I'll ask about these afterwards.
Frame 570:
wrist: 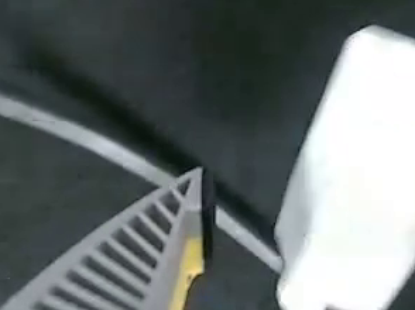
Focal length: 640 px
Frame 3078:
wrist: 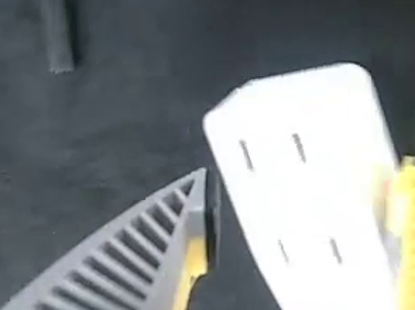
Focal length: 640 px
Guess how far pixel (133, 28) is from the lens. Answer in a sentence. The distance from the camera to pixel (133, 28) comes out to 13.5 cm.
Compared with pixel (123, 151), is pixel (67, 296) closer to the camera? yes
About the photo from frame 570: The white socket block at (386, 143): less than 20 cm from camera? yes
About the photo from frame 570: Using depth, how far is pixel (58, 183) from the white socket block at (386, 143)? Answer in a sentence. The straight-line distance between pixel (58, 183) and the white socket block at (386, 143) is 7.9 cm.
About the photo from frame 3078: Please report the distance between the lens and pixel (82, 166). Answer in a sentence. In camera coordinates, pixel (82, 166) has a depth of 14.7 cm.
